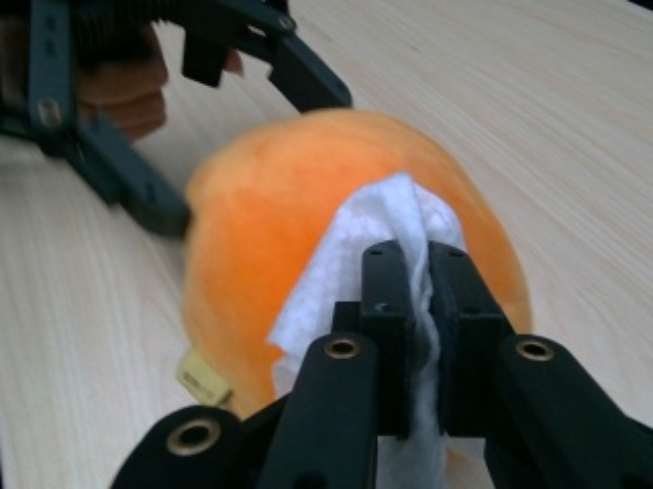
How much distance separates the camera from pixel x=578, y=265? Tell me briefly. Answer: About 22.7 centimetres from the camera.
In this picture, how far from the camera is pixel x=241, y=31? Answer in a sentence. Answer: It's roughly 17.8 centimetres from the lens.
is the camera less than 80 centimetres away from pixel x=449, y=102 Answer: Yes
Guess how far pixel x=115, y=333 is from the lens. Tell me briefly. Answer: Roughly 22.1 centimetres from the viewpoint.
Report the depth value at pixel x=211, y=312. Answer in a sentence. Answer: It's 12.0 centimetres away.
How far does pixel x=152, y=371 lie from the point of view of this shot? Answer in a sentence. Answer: It's 20.7 centimetres away.
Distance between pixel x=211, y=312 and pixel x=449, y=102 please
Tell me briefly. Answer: About 27.7 centimetres, straight-line.
